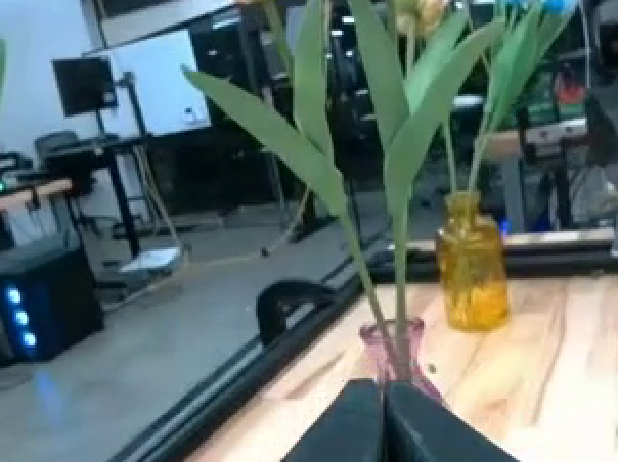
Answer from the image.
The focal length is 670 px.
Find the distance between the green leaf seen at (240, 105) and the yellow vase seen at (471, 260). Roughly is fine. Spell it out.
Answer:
thirty-seven centimetres
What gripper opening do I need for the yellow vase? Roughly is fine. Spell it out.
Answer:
six centimetres
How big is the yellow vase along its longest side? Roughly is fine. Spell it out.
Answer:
thirteen centimetres
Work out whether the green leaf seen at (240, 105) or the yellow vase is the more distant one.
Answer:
the yellow vase
